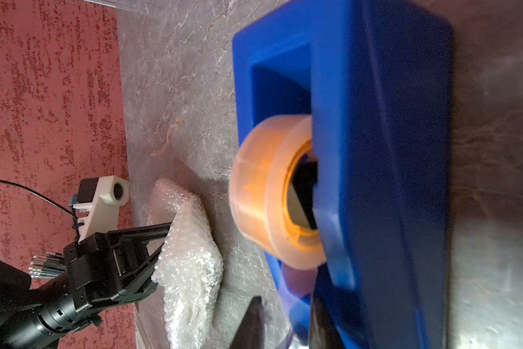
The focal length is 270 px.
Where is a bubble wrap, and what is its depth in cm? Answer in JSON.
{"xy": [188, 273], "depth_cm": 26.2}
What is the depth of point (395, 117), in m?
0.087
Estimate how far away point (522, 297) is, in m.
0.098
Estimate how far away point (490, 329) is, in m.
0.107
